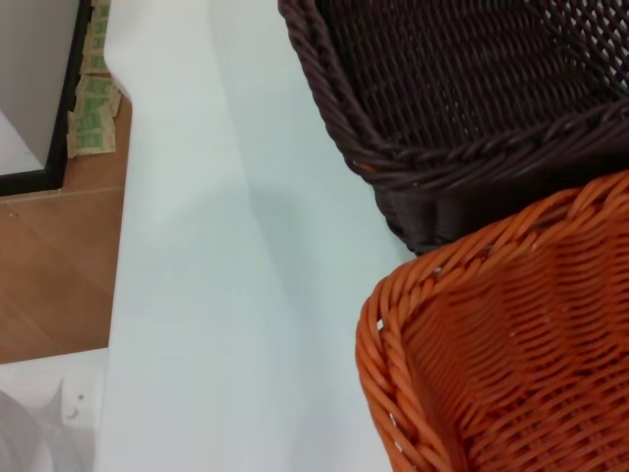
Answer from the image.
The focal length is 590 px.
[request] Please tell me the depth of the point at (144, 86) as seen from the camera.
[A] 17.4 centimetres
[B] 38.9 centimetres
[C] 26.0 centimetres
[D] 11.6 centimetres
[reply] B
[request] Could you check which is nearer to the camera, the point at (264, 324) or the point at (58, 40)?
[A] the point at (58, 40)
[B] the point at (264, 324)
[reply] B
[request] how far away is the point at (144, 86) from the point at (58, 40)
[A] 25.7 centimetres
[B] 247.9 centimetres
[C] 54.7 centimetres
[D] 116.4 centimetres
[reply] D
